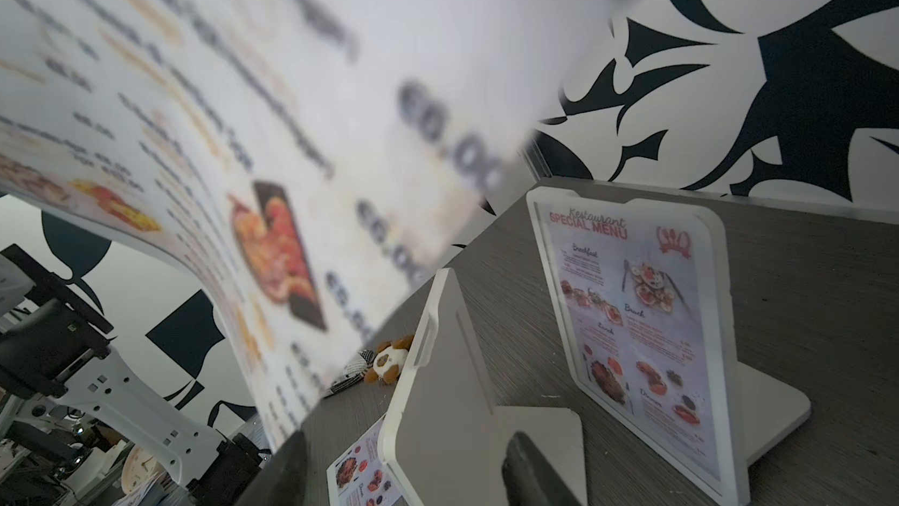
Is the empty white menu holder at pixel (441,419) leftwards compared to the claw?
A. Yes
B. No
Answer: B. No
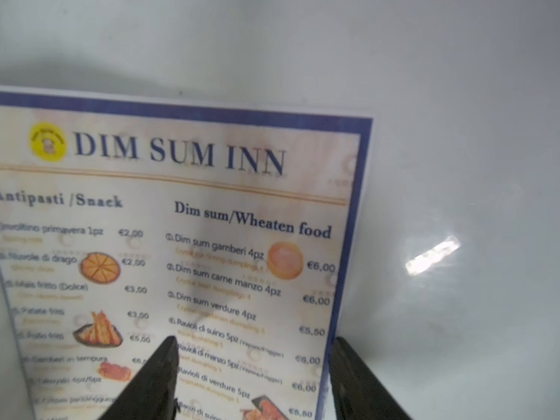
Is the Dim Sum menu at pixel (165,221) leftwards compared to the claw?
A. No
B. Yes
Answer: B. Yes
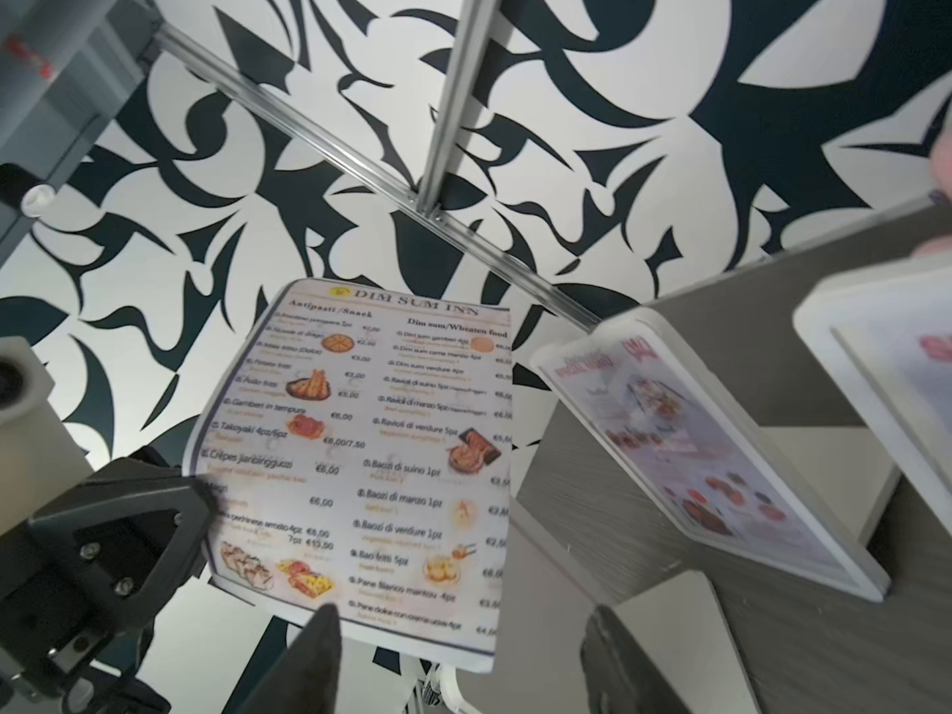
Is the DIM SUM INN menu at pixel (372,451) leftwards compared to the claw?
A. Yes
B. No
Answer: A. Yes
